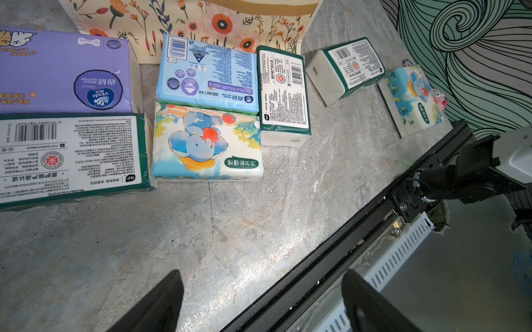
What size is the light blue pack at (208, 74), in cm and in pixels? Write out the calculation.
True size: about 13.3 cm
Edge pixels: (159, 67), (257, 81)
Size in pixels = sqrt((257 - 159)^2 + (81 - 67)^2) = 99 px
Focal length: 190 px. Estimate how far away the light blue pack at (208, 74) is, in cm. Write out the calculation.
Depth = focal length * true size / size in pixels = 190 * 13.3 / 99 = 25.5 cm
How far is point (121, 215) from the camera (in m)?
0.246
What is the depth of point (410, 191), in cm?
40.2
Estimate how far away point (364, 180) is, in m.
0.386
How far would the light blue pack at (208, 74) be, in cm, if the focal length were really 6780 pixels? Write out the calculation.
Depth = focal length * true size / size in pixels = 6780 * 13.3 / 99 = 910.8 cm
